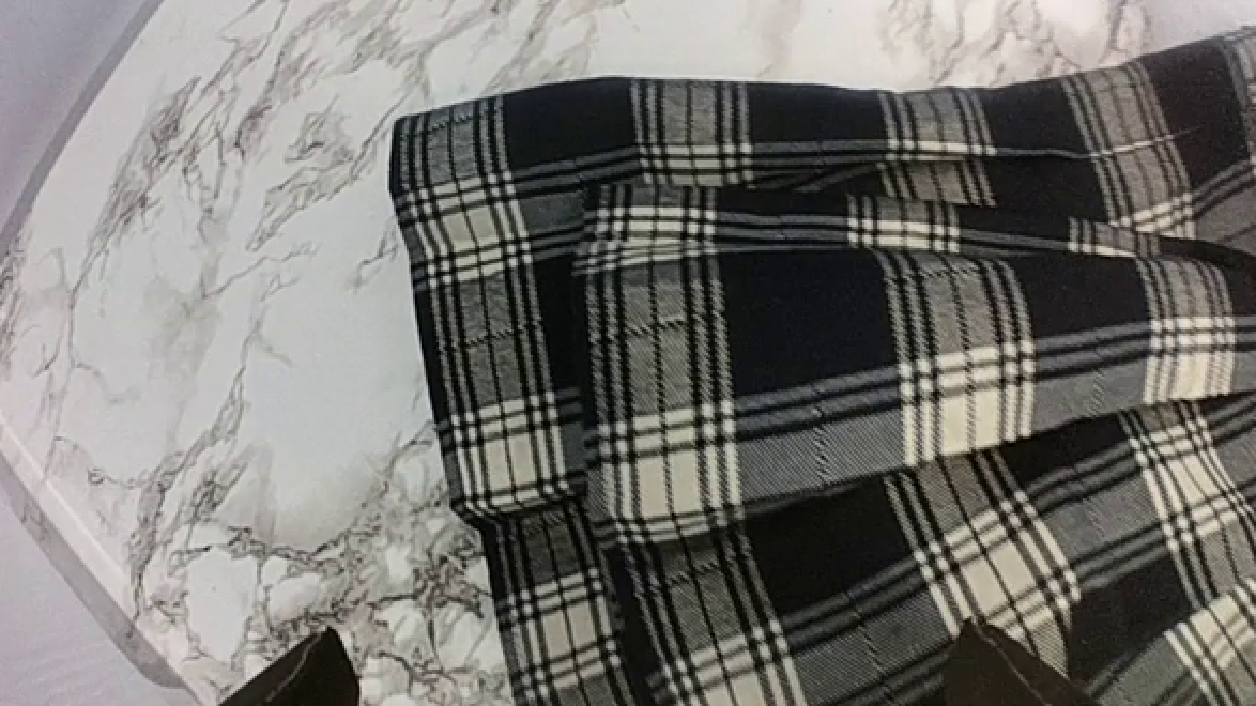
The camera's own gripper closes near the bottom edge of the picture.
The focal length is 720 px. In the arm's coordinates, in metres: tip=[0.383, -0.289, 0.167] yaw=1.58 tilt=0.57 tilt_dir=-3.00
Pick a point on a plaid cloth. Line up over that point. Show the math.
Plaid cloth: at (1184, 144)
Spot straight below the gripper: (686, 544)
Offset right in the image ≈ 0.195 m
Offset up in the image ≈ 0.127 m
Image right, in the arm's axes = (cos(yaw), sin(yaw)) = (cos(1.58), sin(1.58)) = (-0.009, 1.000)
Image up, in the arm's axes = (-sin(yaw), cos(yaw)) = (-1.000, -0.009)
Move = offset right * image right + offset up * image up = 0.195 * (-0.009, 1.000) + 0.127 * (-1.000, -0.009) = (-0.129, 0.194) m
Target = tip + move = (0.383, -0.289) + (-0.129, 0.194) = (0.254, -0.095) m
Length of the move = sqrt((-0.129)^2 + 0.194^2) = 0.233 m
Lined up before the move (within 0.02 m)? 0.233 >= 0.02, so no
